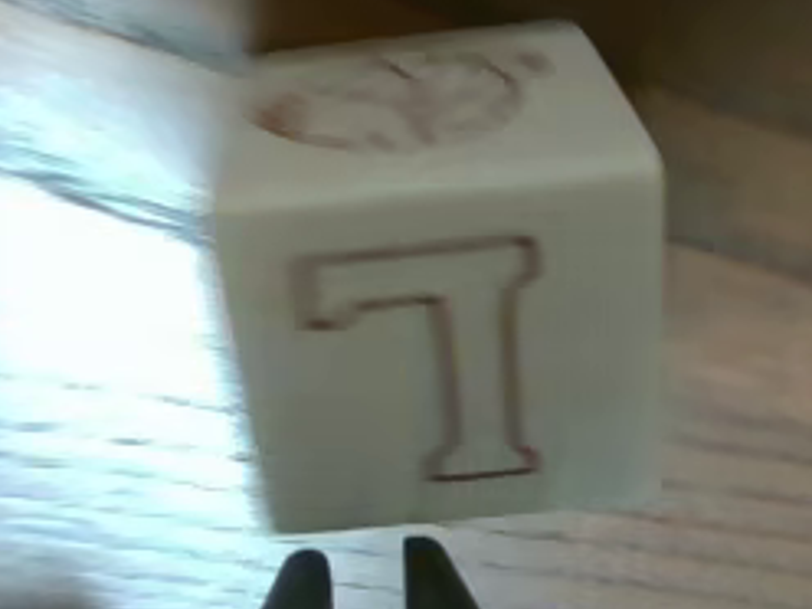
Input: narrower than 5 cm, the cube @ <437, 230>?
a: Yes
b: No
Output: a
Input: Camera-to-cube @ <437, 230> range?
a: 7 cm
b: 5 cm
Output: a
